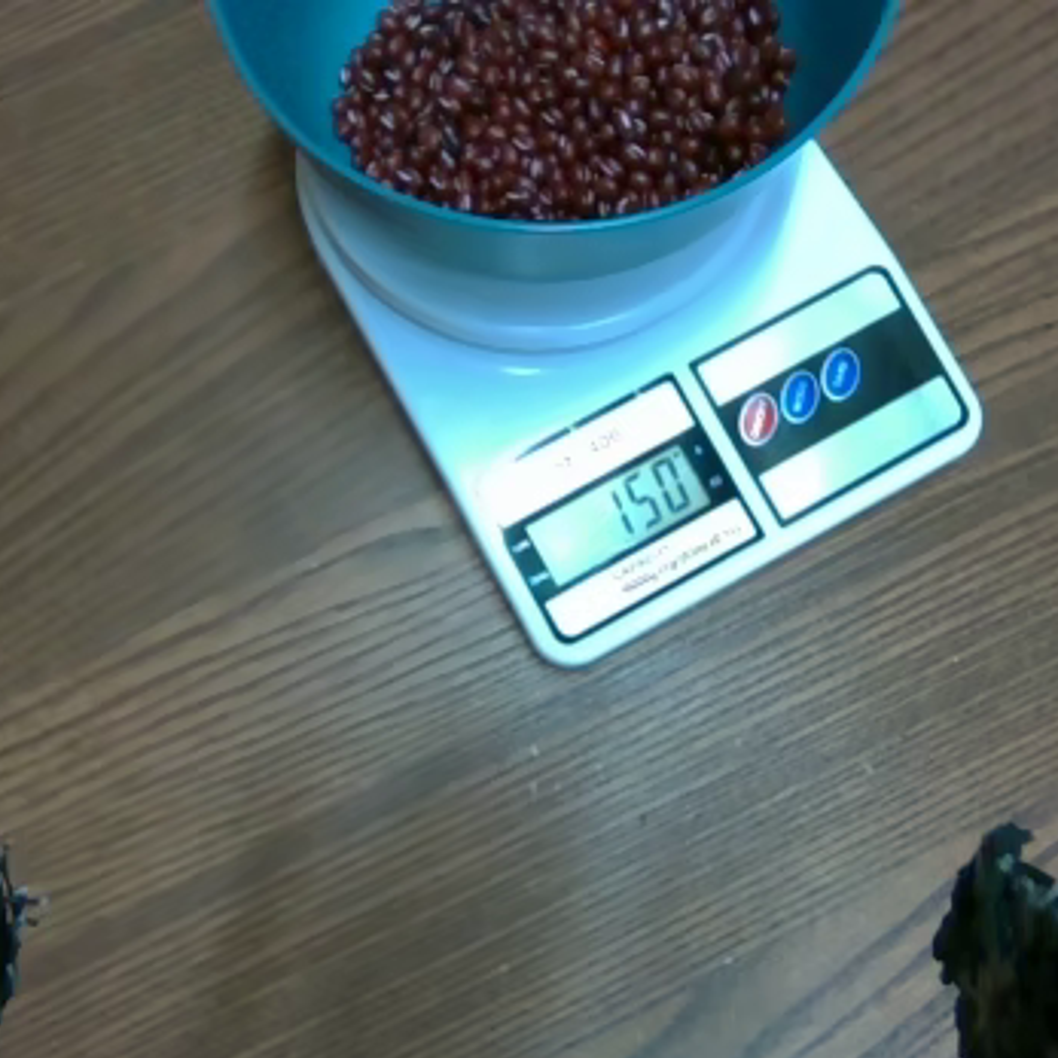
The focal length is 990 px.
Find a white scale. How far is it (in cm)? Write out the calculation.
Position in the image: (669, 410)
Edges: (416, 427), (849, 189)
Apparent size = sqrt((849 - 416)^2 + (427 - 189)^2) = 494 px
Physical size: about 15.2 cm
Distance = focal length * physical size / apparent size = 990 * 15.2 / 494 = 30.5 cm
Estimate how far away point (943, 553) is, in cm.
30.2
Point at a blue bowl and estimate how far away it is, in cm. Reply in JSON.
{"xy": [285, 62], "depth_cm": 25.8}
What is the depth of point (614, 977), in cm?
28.1
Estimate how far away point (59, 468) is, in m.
0.316
